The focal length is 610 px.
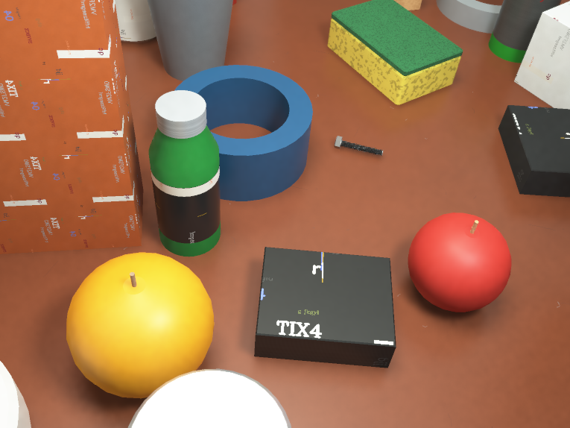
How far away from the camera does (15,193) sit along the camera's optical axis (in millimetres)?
386

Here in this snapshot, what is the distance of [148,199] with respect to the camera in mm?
472

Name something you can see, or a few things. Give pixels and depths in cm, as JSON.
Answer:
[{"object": "box", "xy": [547, 150], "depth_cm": 49.9}, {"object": "sponge", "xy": [393, 49], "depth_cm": 56.4}, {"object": "bolt", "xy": [355, 146], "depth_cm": 52.0}]

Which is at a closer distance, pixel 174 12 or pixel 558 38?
pixel 174 12

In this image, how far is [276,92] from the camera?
50.1cm

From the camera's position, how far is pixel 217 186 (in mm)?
406

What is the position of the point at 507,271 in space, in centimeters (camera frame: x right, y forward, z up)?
(14.2, 39.0, -3.7)

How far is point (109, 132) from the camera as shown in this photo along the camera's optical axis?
0.360 meters

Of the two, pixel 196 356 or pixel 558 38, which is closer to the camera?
pixel 196 356

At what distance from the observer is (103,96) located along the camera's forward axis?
0.341 meters

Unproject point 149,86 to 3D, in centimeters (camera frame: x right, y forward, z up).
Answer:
(-12.6, 56.7, 11.8)

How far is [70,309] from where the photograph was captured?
0.336m

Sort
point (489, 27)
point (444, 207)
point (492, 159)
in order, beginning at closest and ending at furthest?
point (444, 207) < point (492, 159) < point (489, 27)

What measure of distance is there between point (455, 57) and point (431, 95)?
0.040 meters

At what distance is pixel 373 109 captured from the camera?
56.5cm

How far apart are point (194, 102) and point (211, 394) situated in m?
0.184

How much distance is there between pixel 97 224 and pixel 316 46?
0.321 m
